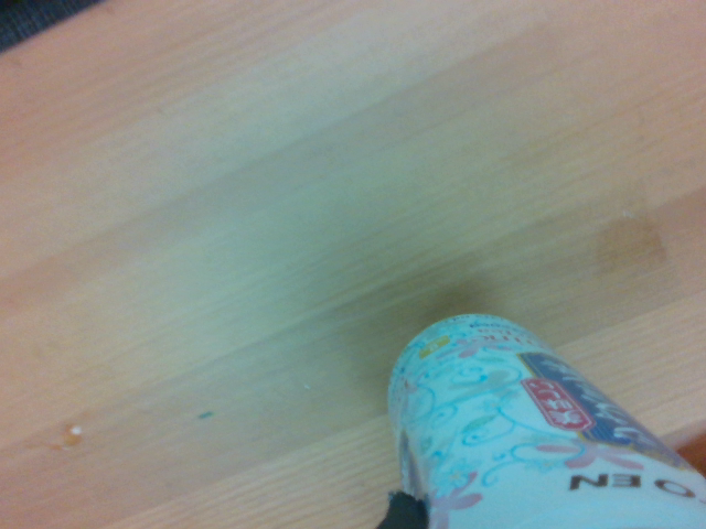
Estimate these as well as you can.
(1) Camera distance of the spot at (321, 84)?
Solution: 22.2 centimetres
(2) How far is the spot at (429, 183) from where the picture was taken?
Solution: 22.6 centimetres
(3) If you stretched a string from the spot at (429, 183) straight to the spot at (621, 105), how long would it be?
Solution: 6.6 centimetres
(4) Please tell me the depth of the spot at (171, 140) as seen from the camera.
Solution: 22.7 centimetres
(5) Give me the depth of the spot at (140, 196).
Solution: 23.0 centimetres
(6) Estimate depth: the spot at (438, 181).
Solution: 22.6 centimetres
